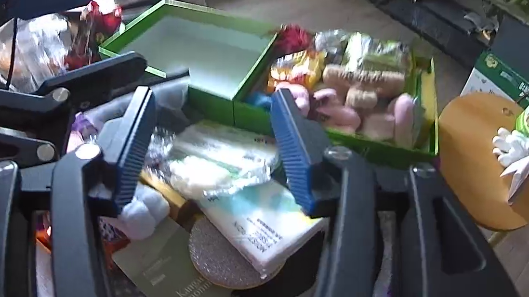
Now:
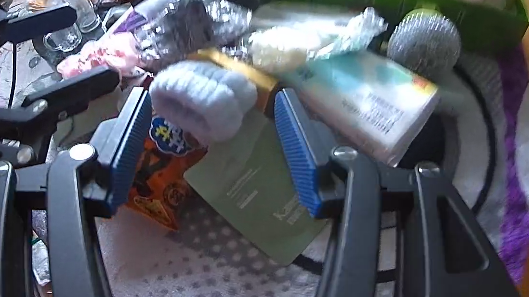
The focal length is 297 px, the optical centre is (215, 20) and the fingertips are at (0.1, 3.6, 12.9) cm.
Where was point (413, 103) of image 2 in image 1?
[293, 230]
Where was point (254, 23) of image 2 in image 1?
[176, 148]
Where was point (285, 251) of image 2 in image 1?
out of view
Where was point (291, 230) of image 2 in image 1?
out of view
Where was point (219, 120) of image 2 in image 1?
[137, 226]
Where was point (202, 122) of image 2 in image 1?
[124, 225]
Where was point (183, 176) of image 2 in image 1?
[111, 257]
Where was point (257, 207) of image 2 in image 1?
[164, 286]
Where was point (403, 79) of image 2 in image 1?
[293, 208]
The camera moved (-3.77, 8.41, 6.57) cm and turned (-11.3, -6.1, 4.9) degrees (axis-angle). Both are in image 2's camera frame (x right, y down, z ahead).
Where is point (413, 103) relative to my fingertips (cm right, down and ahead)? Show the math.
Match in image 1: (293, 230)
Lens distortion: too large to triangulate
Depth: about 18.9 cm
Right of the camera: about 15.6 cm
Down from the camera: about 6.5 cm
From the fingertips = (right, down, depth) - fingertips = (15.6, 6.5, 18.9) - (0.1, 3.6, 12.9) = (15.5, 2.9, 6.0) cm
Would the fingertips close on that exact spot? no
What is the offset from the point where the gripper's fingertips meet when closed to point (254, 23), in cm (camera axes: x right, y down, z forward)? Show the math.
Match in image 1: (176, 148)
Lens distortion: too large to triangulate
Depth: about 30.1 cm
Right of the camera = (x - centre x) * depth / focal length = (254 - 215) * 30.1 / 297 = 4.0 cm
Down from the camera = (y - centre y) * depth / focal length = (23 - 20) * 30.1 / 297 = 0.3 cm
From the fingertips = (right, down, depth) - fingertips = (4.0, 0.3, 30.1) - (0.1, 3.6, 12.9) = (3.9, -3.3, 17.2) cm
Would the fingertips close on that exact spot? no
